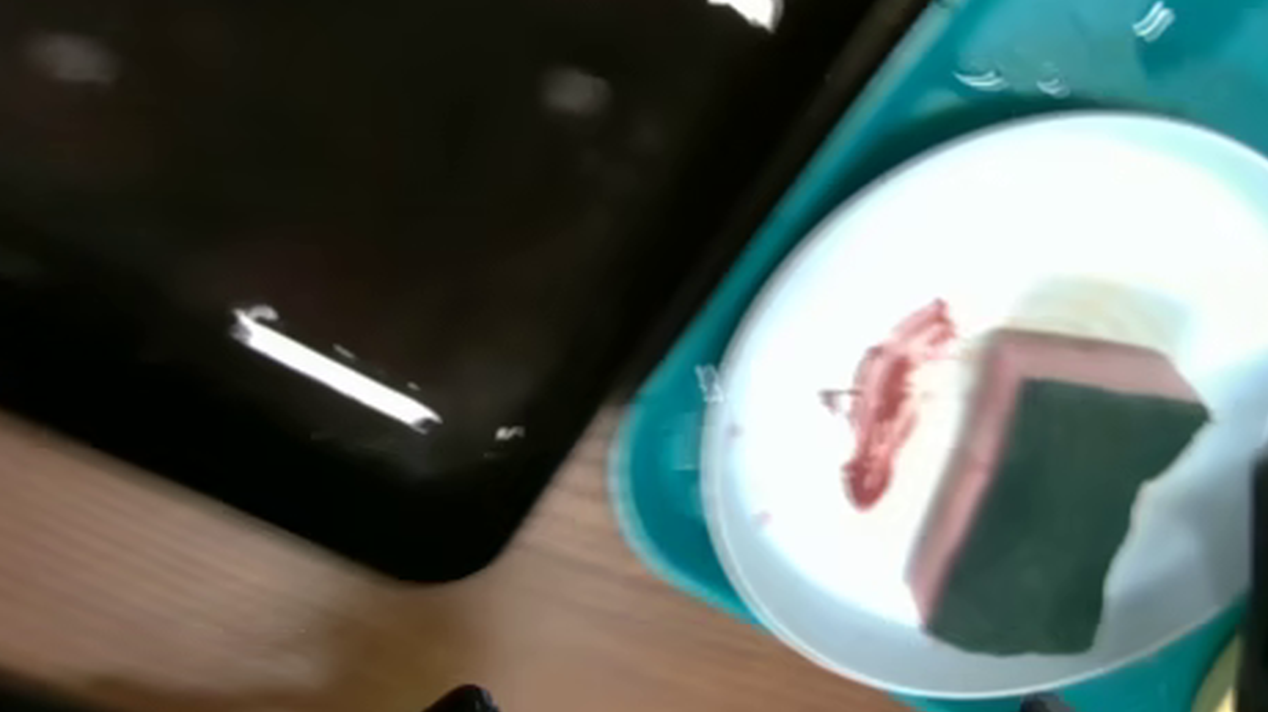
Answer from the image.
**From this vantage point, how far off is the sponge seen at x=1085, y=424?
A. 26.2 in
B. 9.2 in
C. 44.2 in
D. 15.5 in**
B. 9.2 in

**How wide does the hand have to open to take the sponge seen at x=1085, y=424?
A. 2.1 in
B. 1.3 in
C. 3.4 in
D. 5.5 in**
A. 2.1 in

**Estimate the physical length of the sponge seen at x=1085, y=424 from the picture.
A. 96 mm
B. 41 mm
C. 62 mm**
A. 96 mm

